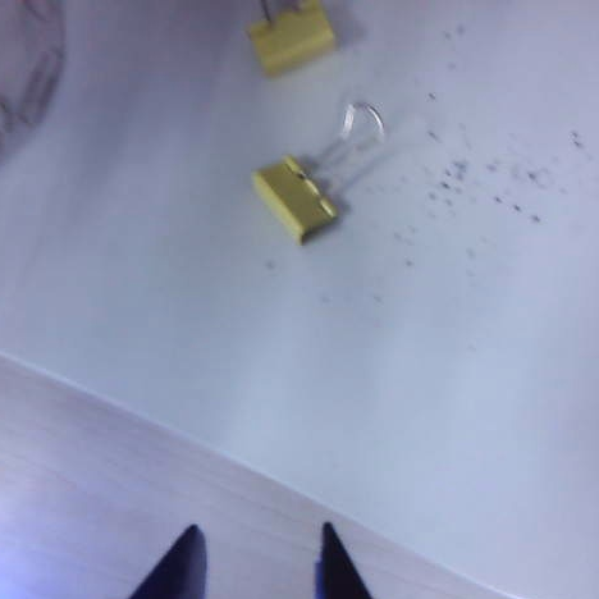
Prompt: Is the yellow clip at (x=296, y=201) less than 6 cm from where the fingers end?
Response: no

